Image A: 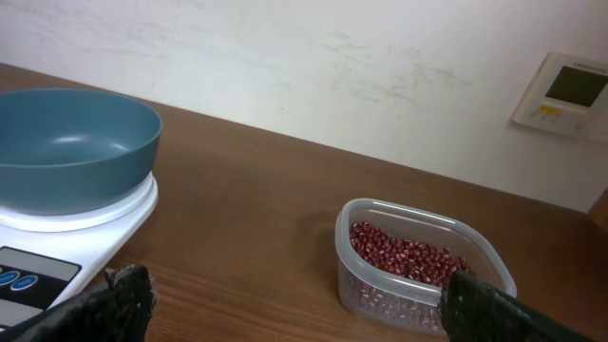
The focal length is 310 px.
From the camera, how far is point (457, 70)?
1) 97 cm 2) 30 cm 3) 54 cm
3

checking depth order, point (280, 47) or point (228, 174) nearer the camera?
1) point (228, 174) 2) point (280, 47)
1

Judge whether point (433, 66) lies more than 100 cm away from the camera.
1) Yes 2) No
2

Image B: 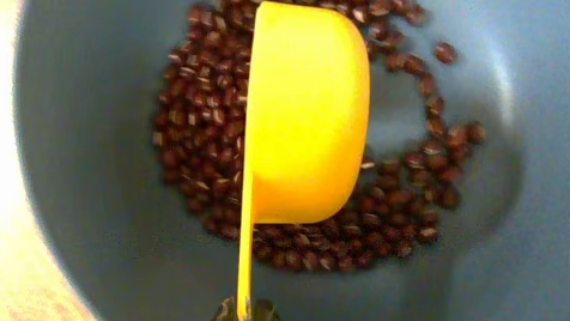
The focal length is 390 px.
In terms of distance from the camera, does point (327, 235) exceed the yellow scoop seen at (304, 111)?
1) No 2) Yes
2

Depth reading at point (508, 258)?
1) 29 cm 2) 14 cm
2

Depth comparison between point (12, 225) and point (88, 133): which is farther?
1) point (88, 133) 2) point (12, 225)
2

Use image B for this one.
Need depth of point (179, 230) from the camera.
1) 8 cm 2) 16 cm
2

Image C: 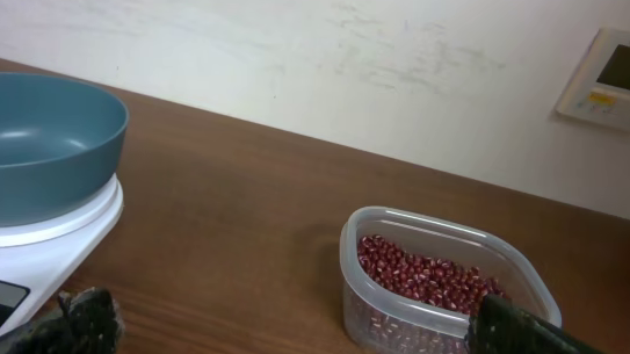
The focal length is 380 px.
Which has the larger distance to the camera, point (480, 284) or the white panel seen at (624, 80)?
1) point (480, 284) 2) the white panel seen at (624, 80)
2

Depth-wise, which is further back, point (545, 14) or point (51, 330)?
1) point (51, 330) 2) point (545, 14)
2

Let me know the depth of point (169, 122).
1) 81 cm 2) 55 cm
2

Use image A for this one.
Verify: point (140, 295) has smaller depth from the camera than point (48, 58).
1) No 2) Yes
2

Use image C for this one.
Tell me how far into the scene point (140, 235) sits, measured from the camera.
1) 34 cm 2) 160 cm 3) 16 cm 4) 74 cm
1

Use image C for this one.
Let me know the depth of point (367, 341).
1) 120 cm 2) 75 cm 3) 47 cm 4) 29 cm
4

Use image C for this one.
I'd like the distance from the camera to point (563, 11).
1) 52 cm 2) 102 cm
1

